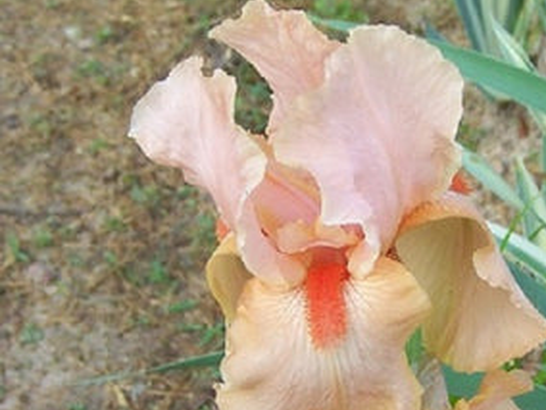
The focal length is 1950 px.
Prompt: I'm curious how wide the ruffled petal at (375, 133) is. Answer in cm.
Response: Roughly 5.5cm.

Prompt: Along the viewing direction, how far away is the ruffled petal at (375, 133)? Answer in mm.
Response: Roughly 602mm.

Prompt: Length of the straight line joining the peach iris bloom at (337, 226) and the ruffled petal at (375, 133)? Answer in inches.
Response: About 1.3in.

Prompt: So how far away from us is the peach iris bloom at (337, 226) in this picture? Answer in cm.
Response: The peach iris bloom at (337, 226) sits about 61.6cm away.

